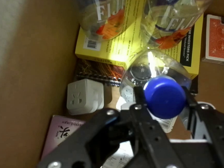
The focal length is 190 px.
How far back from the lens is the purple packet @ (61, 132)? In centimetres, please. 26.4 centimetres
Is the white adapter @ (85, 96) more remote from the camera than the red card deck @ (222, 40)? no
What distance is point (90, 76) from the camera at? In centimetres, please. 32.8 centimetres
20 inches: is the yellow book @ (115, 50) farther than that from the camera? no
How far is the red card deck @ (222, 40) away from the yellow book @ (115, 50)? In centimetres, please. 19.8 centimetres
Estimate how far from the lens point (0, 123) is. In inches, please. 6.6 inches
